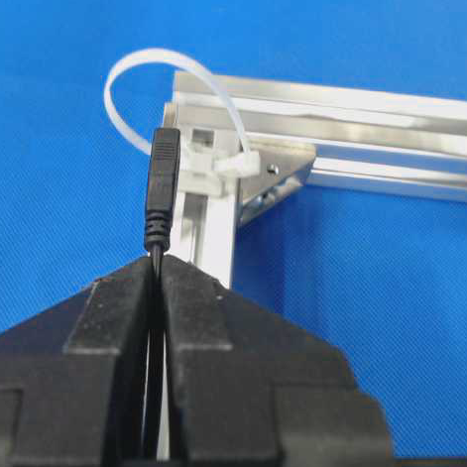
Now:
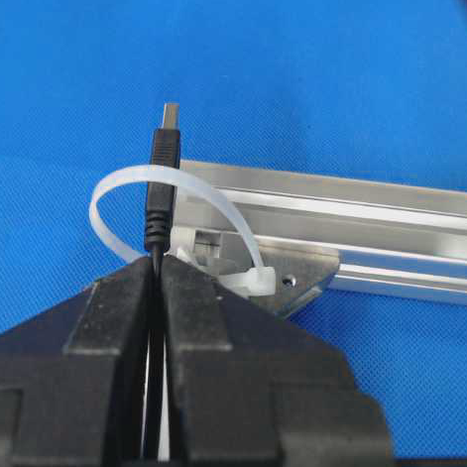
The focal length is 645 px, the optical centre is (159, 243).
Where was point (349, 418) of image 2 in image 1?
on the gripper
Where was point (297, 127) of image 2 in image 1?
[285, 52]
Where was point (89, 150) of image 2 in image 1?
[99, 70]
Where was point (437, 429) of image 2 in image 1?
[400, 298]
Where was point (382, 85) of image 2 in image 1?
[361, 16]
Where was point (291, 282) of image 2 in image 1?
[275, 171]
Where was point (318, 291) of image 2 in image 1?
[298, 184]
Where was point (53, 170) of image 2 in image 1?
[67, 87]
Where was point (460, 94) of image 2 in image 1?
[431, 24]
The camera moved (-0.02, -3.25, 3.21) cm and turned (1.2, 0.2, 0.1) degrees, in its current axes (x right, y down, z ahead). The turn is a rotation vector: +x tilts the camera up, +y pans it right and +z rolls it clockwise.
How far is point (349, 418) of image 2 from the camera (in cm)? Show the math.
Same point in image 1: it moves with the camera, so can't triangulate
Depth by eye ~ 7.8 cm
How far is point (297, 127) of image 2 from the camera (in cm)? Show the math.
Same point in image 1: (285, 52)
Lens distortion: small
Corrected for the turn = (285, 52) rotated by (-1.2, -0.2, -0.1) degrees = (282, 67)
Disparity in y = 67 - 127 = -60 px
Pixels from centre = 67 - 243 = -176 px
Depth = (focal length * move down - pixels from centre * move ahead) / disparity = (645 * (-3.25) - (-176) * 3.21) / (-60) = (-2096.25 - (-564.96)) / (-60) = -1531.29 / (-60) = 25.5 cm
